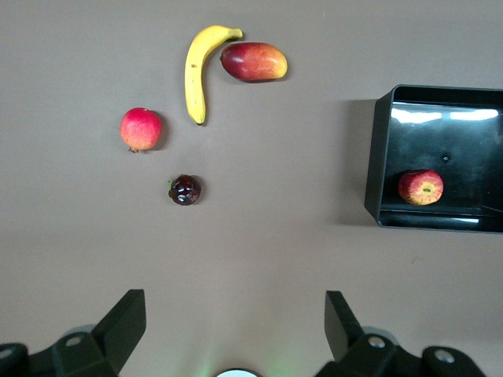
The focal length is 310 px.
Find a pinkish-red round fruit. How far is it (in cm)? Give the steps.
Location: (140, 125)
Edge pixels: (131, 109), (150, 148)
Span in pixels = √((150 − 131)² + (148 − 109)²) = 43 px
Actual span ≈ 7.8 cm
Depth = focal length × actual span ÷ span in pixels = 310 × 7.8 ÷ 43 = 56.2 cm
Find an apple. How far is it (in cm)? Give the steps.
Location: (420, 184)
Edge pixels: (420, 169), (420, 205)
Span in pixels = 205 − 169 = 36 px
Actual span ≈ 6.6 cm
Depth = focal length × actual span ÷ span in pixels = 310 × 6.6 ÷ 36 = 56.8 cm
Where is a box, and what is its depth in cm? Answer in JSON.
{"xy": [442, 129], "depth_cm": 59.3}
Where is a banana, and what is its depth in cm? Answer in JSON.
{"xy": [214, 35], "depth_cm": 55.3}
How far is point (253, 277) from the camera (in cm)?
66.5
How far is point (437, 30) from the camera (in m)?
0.56
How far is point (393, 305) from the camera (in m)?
0.66
